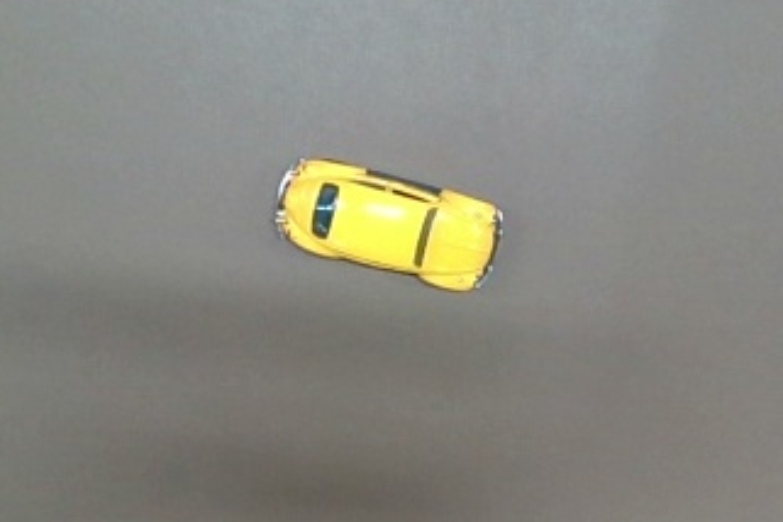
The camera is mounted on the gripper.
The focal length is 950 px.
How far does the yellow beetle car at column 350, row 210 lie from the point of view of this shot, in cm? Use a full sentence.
The estimated depth of the yellow beetle car at column 350, row 210 from the camera is 45 centimetres.
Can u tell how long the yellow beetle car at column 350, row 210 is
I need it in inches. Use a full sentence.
Measured end to end, the yellow beetle car at column 350, row 210 is approximately 4 inches.
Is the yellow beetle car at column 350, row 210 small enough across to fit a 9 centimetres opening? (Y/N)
Y
